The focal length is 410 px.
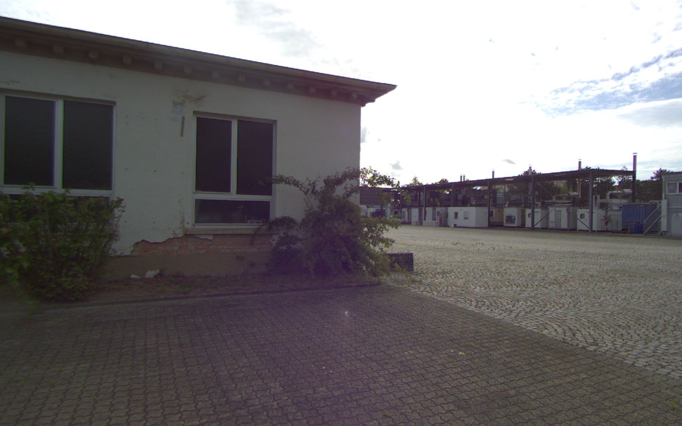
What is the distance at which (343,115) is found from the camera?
9.42 m

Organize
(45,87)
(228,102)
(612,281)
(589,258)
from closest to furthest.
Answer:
(45,87) < (228,102) < (612,281) < (589,258)

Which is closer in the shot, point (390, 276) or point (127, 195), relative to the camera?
point (127, 195)

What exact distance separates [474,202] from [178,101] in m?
63.7

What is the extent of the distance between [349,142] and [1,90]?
635cm

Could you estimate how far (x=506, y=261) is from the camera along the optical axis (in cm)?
1231

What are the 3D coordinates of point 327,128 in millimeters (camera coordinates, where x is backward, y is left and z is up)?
(-9260, 302, 1821)

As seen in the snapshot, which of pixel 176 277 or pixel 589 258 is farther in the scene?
pixel 589 258

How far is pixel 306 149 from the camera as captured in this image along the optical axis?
9043mm

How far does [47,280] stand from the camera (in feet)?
19.5

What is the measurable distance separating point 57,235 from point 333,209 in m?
4.41

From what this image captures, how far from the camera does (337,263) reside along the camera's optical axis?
788cm

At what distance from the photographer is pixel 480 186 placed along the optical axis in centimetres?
6582

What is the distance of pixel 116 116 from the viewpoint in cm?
752

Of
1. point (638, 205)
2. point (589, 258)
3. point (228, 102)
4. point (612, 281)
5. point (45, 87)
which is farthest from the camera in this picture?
point (638, 205)

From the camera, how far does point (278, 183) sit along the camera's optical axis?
346 inches

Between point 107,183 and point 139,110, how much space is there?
1.42 metres

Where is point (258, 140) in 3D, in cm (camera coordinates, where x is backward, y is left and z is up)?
(-1490, 295, 252)

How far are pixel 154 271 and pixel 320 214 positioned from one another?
323cm

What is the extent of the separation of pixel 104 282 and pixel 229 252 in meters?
2.22

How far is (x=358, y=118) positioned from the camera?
9647mm

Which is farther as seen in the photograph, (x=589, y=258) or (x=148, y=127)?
(x=589, y=258)

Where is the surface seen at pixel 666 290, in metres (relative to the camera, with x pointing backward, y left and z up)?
(-7.80, -6.32, -1.45)
